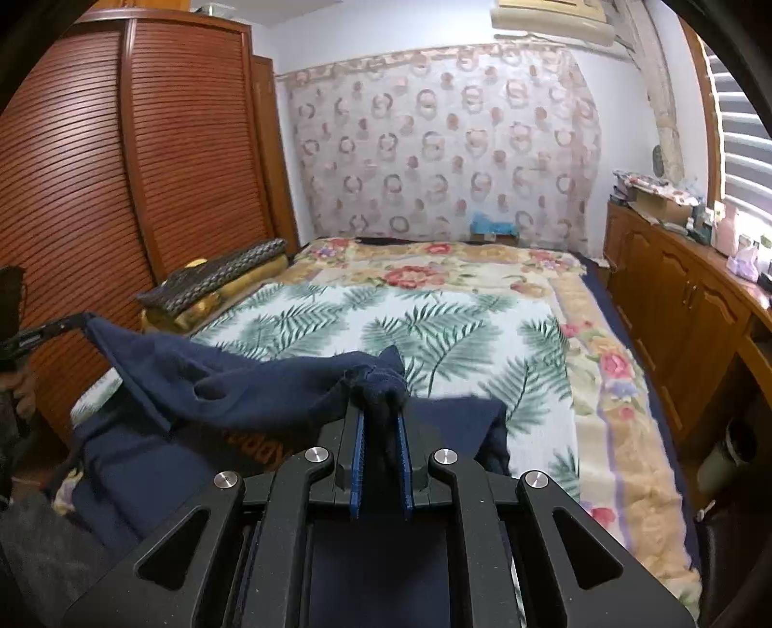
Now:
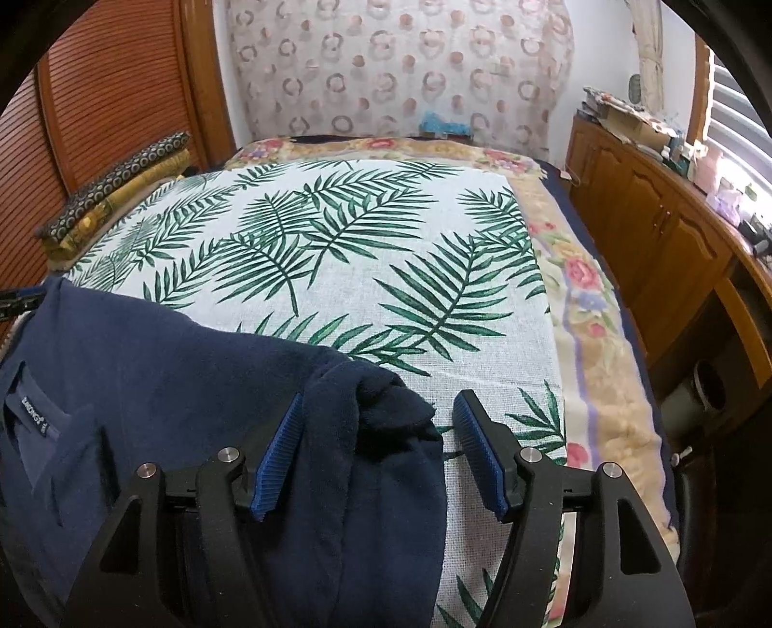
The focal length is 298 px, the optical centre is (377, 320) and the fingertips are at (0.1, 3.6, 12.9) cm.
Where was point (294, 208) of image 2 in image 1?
[402, 335]
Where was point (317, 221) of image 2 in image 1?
[423, 348]
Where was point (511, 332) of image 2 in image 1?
[549, 421]
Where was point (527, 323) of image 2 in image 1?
[559, 415]
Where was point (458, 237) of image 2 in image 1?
[517, 361]
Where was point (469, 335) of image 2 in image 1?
[525, 425]
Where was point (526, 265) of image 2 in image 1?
[559, 379]
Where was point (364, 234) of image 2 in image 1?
[457, 360]
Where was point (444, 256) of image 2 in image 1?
[509, 376]
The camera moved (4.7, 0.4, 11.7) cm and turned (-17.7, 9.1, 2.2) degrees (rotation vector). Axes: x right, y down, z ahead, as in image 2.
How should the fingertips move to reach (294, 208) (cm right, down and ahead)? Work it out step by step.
In image 1: (402, 335)
Lens distortion: too large to triangulate
Depth by eye ≈ 24.9 cm
Right of the camera ≈ -7.5 cm
Down from the camera ≈ -10.2 cm
Offset = (right, down, depth) - fingertips = (-7.5, -10.2, 24.9) - (0.1, 3.6, 12.9) = (-7.6, -13.8, 12.0) cm
Between the fingers? no
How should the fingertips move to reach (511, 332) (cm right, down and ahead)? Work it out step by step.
In image 1: (549, 421)
Lens distortion: too large to triangulate
Depth by eye ≈ 14.8 cm
Right of the camera ≈ 7.2 cm
Down from the camera ≈ 0.6 cm
Offset = (right, down, depth) - fingertips = (7.2, 0.6, 14.8) - (0.1, 3.6, 12.9) = (7.1, -3.0, 1.9) cm
Between the fingers? no
